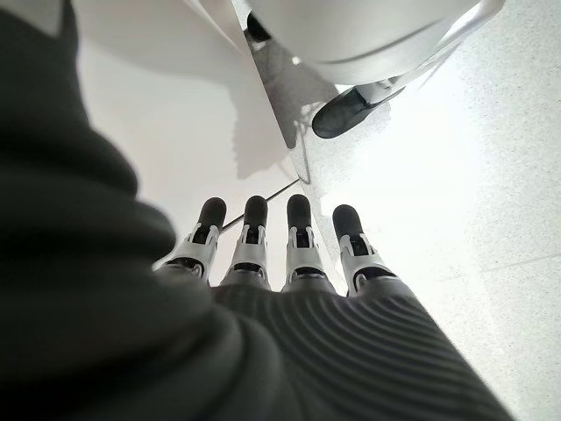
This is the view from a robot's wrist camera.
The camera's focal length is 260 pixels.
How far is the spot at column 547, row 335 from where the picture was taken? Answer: ~468 millimeters.
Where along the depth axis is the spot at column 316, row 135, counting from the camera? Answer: ~571 millimeters.
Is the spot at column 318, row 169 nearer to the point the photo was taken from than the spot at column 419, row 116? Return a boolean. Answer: False
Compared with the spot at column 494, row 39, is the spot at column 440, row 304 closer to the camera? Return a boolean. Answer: False
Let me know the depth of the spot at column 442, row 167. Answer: ~486 millimeters.
